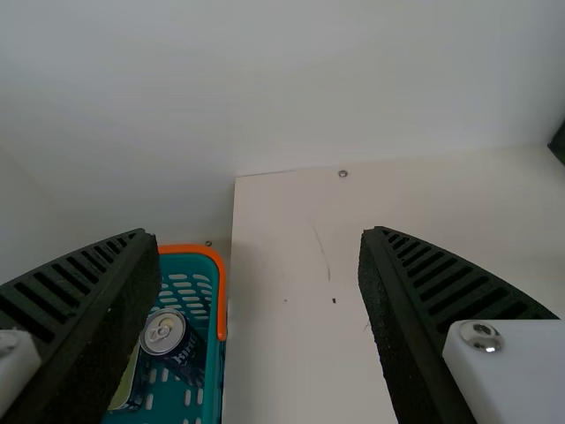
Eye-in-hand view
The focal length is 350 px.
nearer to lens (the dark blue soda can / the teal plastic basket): The dark blue soda can.
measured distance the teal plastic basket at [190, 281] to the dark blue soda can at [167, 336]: 87 mm.
